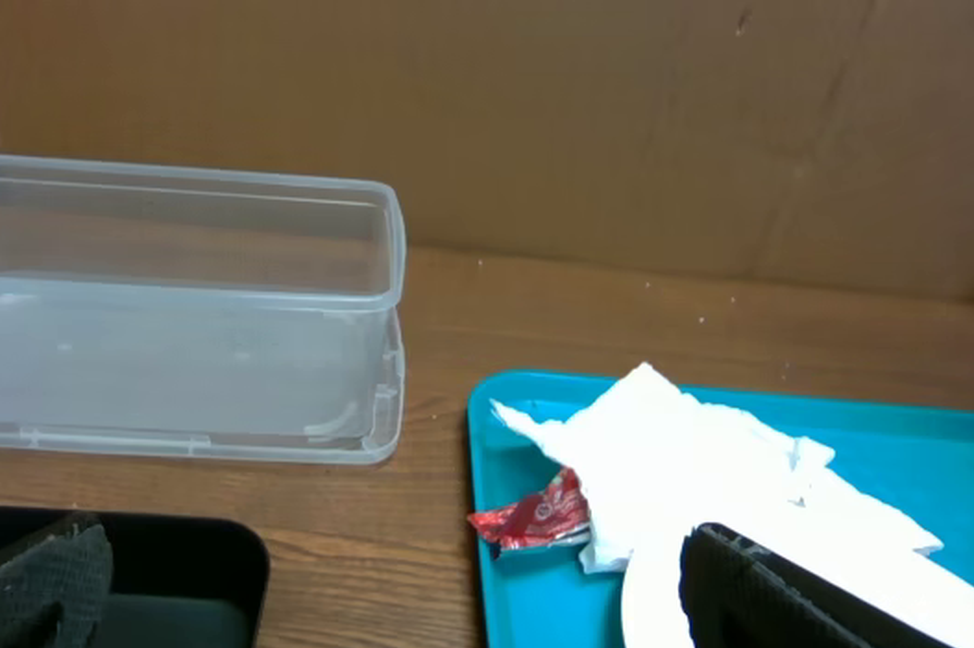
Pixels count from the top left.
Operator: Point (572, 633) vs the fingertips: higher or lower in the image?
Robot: lower
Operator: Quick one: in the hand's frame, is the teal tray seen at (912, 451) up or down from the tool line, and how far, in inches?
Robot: 6.5 in down
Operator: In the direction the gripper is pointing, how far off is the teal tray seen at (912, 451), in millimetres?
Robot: 244 mm
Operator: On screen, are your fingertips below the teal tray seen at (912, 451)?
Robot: yes
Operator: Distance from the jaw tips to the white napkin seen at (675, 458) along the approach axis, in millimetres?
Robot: 198 mm
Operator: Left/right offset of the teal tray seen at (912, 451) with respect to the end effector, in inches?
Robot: 13.1 in to the right
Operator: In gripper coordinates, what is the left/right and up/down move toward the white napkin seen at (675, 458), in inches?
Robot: 6.0 in to the right; 5.4 in down
